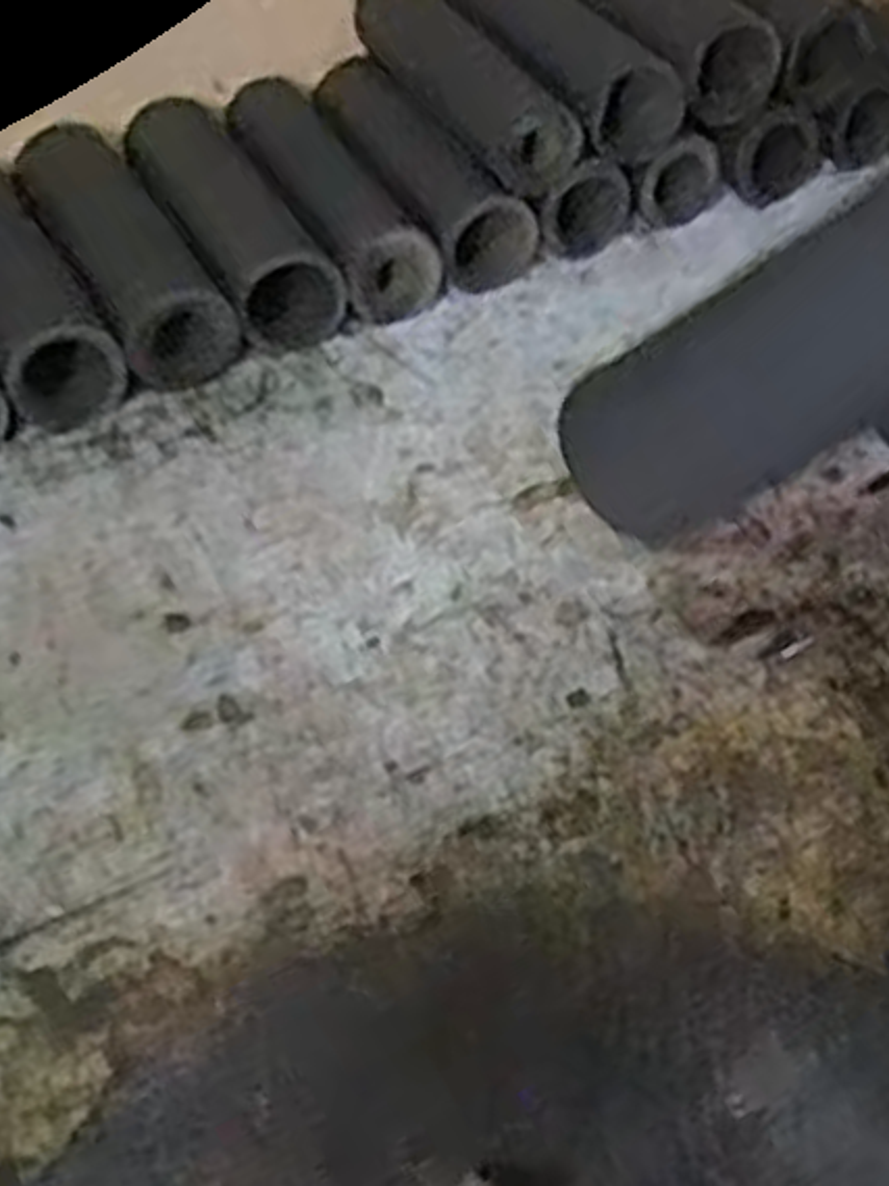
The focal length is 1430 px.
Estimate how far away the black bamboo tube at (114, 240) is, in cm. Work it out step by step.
Endpoints: (53, 126), (210, 380)
Real size ≈ 15.1 cm
Apparent size = √((210 - 53)² + (380 - 126)²) = 299 px
Depth = focal length · real size / apparent size = 1430 · 15.1 / 299 = 72.2 cm
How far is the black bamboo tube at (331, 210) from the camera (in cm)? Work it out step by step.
Endpoints: (255, 80), (416, 314)
Real size ≈ 15.1 cm
Apparent size = √((416 - 255)² + (314 - 80)²) = 284 px
Depth = focal length · real size / apparent size = 1430 · 15.1 / 284 = 76.0 cm
